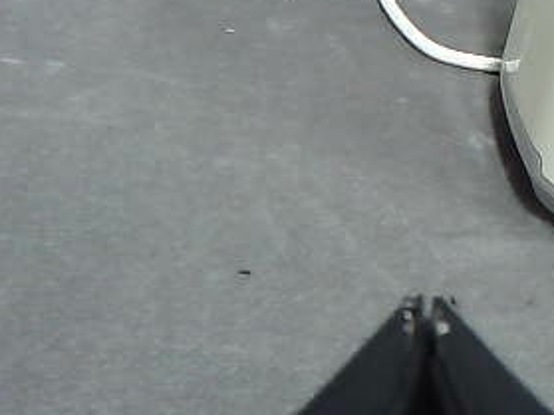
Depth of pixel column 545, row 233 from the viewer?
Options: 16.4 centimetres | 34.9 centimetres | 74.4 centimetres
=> 34.9 centimetres
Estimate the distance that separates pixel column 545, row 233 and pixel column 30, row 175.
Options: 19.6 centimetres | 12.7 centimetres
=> 19.6 centimetres
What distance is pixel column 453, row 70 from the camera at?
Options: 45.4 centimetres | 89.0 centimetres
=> 45.4 centimetres
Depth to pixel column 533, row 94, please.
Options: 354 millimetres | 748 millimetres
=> 354 millimetres
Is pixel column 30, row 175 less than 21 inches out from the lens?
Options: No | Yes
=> Yes
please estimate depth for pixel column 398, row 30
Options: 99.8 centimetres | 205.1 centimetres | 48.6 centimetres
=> 48.6 centimetres
